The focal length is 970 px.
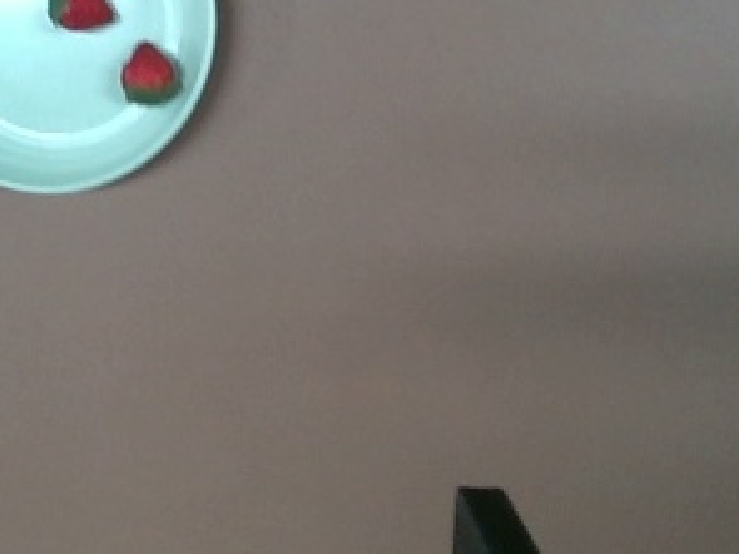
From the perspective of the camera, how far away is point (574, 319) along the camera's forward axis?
59.7cm

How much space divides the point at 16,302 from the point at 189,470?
0.151 metres

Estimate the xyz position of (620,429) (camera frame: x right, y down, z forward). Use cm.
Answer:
(14.6, 8.9, 61.6)

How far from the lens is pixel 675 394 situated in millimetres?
611

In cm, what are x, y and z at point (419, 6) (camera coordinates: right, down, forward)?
(2.8, -15.3, 54.6)

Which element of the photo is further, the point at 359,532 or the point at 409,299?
the point at 359,532

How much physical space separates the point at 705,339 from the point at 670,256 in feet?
0.178

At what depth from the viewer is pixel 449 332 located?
0.596 metres

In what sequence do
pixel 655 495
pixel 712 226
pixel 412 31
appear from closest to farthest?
pixel 412 31, pixel 712 226, pixel 655 495

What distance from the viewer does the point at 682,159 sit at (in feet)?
1.883

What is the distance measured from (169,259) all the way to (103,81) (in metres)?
0.114

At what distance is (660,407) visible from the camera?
0.613 metres

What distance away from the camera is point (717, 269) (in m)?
0.592

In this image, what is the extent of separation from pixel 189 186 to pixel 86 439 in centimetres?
17.7

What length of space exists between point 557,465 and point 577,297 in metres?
0.105

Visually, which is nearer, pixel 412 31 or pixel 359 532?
pixel 412 31

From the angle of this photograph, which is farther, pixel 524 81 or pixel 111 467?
pixel 111 467

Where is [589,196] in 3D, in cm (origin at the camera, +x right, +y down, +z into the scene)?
(12.4, -4.7, 57.8)

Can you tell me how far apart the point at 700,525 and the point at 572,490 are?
78 millimetres

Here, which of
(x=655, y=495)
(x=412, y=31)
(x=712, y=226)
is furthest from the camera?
(x=655, y=495)

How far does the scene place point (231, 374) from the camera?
1.964ft

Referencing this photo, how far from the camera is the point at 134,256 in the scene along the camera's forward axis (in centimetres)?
57.7

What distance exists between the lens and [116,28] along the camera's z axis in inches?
21.07
